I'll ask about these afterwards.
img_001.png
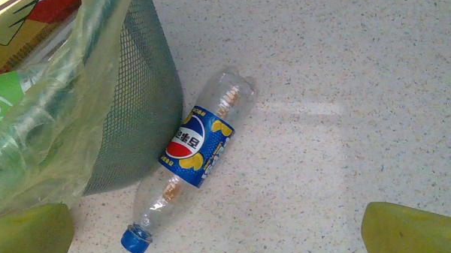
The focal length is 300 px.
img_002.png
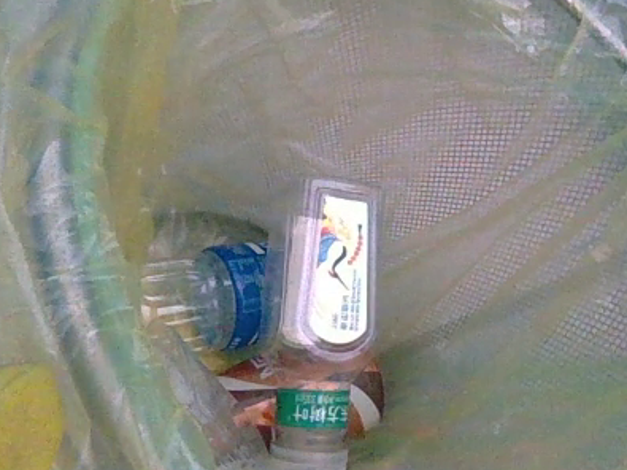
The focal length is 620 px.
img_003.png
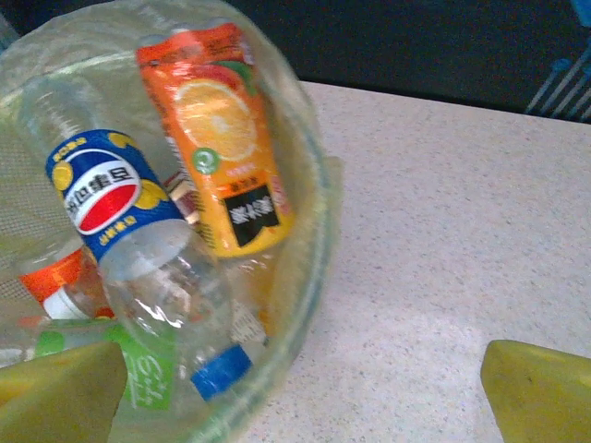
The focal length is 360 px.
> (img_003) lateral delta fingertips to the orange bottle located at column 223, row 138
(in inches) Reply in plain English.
Measured left/right from the fingertips, the orange bottle located at column 223, row 138 sits 1.6 inches to the left.
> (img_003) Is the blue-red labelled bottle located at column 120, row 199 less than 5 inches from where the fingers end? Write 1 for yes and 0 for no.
0
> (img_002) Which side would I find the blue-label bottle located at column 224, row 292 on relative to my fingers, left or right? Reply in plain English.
The lateral correction needed for the blue-label bottle located at column 224, row 292 is to the left.
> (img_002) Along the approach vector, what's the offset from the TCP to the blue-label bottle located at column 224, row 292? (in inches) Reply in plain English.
Projected onto the approach axis, the distance from the fingertips to the blue-label bottle located at column 224, row 292 comes to 8.5 inches.
